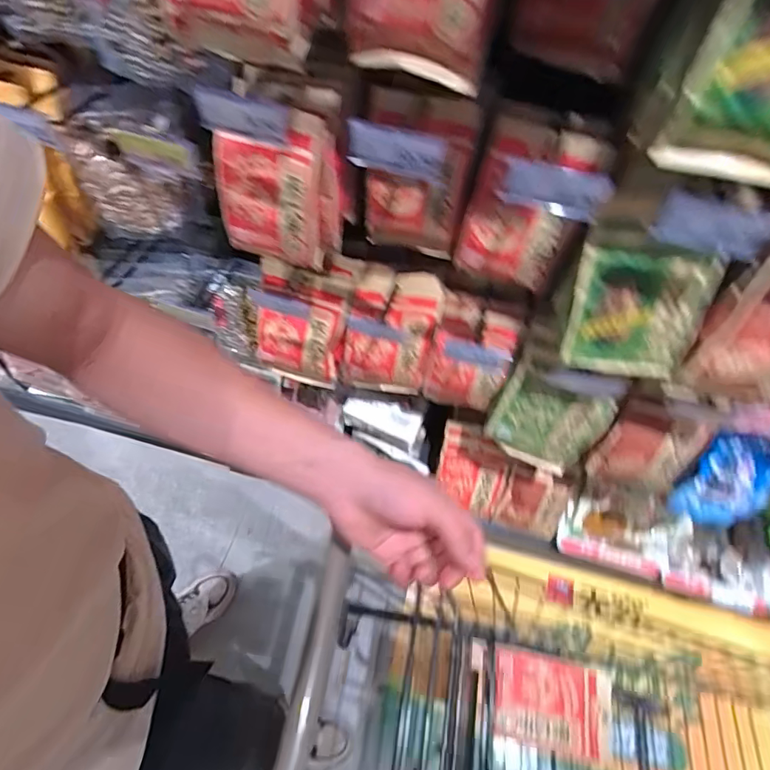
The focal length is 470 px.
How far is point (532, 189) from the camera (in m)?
0.627
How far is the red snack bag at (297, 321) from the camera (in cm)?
90.5
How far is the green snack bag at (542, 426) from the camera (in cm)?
85.2
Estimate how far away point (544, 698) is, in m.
0.750
